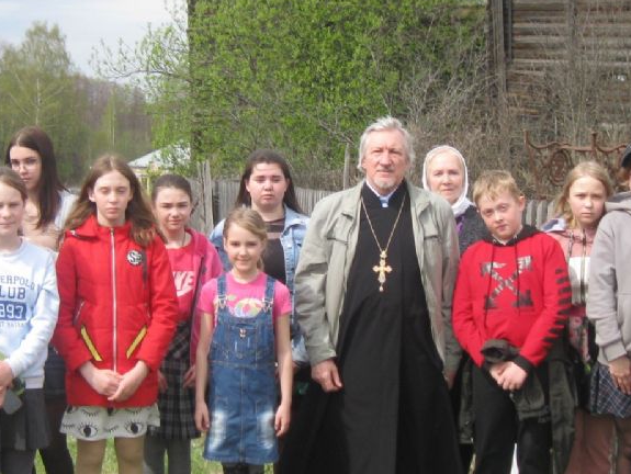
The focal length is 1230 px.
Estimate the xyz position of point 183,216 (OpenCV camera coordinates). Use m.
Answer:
(-0.61, -0.09, 5.65)

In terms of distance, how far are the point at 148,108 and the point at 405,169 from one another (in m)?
16.3

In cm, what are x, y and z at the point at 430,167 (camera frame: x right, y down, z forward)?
(58, -35, 615)

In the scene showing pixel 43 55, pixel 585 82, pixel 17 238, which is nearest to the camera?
pixel 17 238

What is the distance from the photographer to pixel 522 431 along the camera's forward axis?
18.5 ft

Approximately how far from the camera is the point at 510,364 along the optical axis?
17.9ft

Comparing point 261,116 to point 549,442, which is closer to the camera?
point 549,442

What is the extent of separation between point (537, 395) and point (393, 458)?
693 millimetres

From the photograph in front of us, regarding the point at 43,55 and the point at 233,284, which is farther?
the point at 43,55

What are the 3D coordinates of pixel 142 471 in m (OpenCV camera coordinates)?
(-0.75, 1.01, 5.40)

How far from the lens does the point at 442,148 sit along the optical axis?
616 cm

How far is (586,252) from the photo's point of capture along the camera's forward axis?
19.0ft

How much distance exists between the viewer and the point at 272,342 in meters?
5.44

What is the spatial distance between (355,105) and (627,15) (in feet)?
15.3

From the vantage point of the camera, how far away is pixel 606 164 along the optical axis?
12663mm

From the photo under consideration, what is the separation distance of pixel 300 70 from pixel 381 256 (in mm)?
15372

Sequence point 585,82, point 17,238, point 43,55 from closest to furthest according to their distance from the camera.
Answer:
point 17,238
point 585,82
point 43,55

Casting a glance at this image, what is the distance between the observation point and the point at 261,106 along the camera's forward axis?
67.2 ft

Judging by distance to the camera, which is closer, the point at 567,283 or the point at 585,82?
the point at 567,283

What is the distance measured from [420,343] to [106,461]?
10.1 feet

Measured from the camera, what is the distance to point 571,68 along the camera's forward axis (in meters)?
19.4

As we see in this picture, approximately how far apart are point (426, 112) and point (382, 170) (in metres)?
15.5

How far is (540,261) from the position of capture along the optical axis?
5.50 meters
